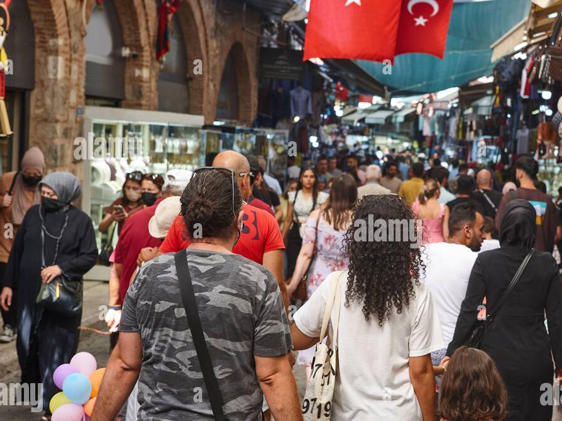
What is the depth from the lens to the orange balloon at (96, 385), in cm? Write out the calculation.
Opposite edges: (99, 368), (90, 398)
Real size across the line of sight ≈ 18.3 cm
Apparent size = √((99 - 90)² + (398 - 368)²) = 31 px
Focal length ≈ 940 px
Distance from the camera = focal length · real size / apparent size = 940 · 18.3 / 31 = 554.9 cm
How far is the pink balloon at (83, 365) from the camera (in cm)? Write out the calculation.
Opposite edges: (75, 354), (93, 372)
Real size across the line of sight ≈ 15.0 cm
Apparent size = √((93 - 75)² + (372 - 354)²) = 25 px
Distance from the camera = focal length · real size / apparent size = 940 · 15.0 / 25 = 564.0 cm
